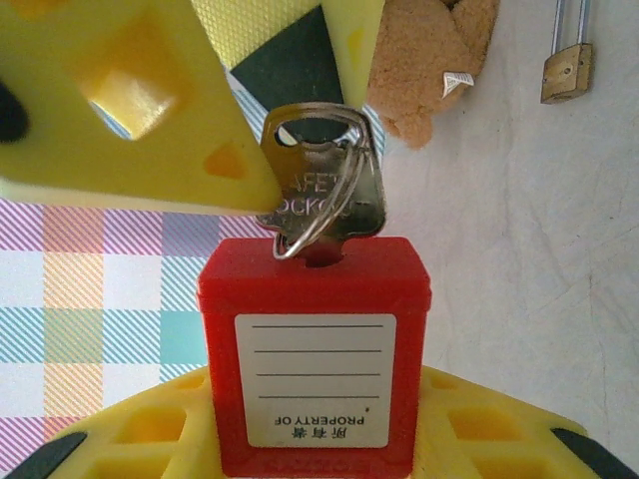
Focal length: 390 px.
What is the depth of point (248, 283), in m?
0.063
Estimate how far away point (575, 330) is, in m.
0.220
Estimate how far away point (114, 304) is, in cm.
61.3
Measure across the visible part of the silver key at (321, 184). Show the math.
Real size ~ 2.9 cm
Opposite edges: (321, 103), (321, 264)
Size in the image = 264 - 103 = 161 px
